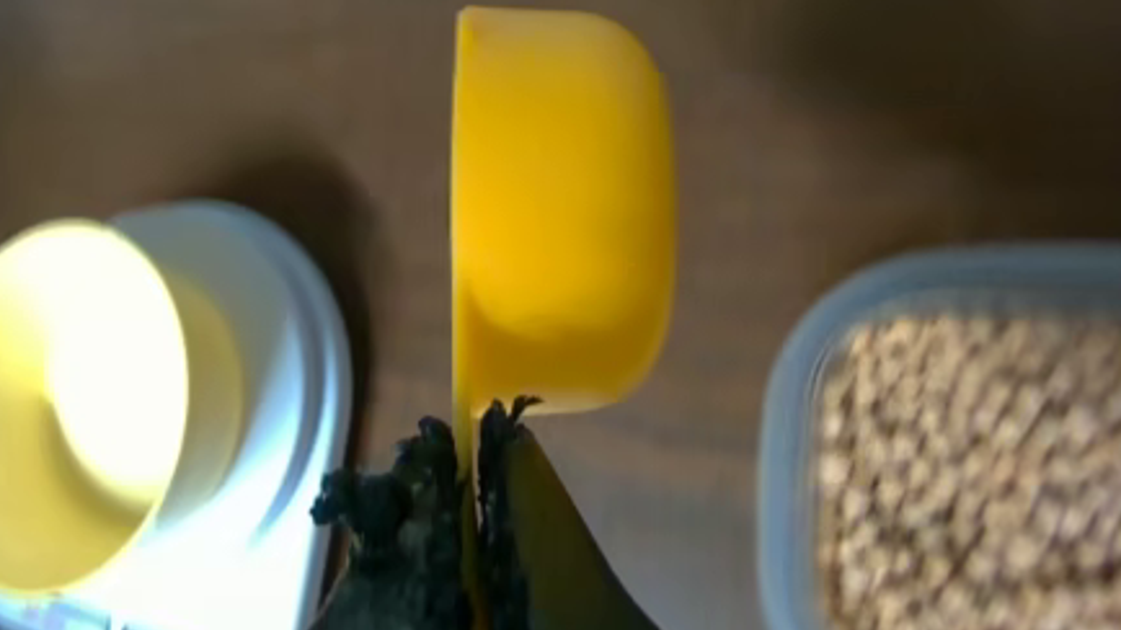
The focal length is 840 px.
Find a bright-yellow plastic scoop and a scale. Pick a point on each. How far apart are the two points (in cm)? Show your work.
Bright-yellow plastic scoop: at (564, 163), depth: about 10.2 cm
Scale: at (207, 605), depth: about 29.8 cm
Gap in the image plane: about 17.9 cm
Depth gap = 29.8 - 10.2 = 19.6 cm
Distance = sqrt(gap in the image plane^2 + depth gap^2) = sqrt(17.9^2 + 19.6^2) = 26.5 cm
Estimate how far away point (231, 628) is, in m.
0.292
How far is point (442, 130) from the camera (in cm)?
33.5
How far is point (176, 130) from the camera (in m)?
0.390
